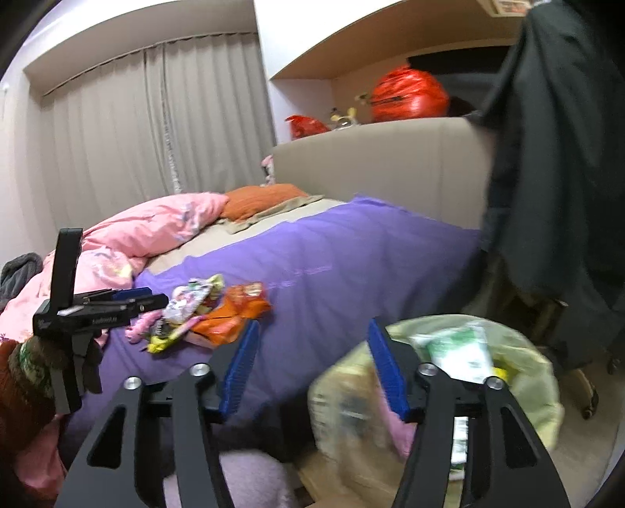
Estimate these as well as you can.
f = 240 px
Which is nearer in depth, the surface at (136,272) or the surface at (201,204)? the surface at (136,272)
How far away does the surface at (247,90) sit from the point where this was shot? 1.92 meters
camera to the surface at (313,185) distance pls 1.26 meters
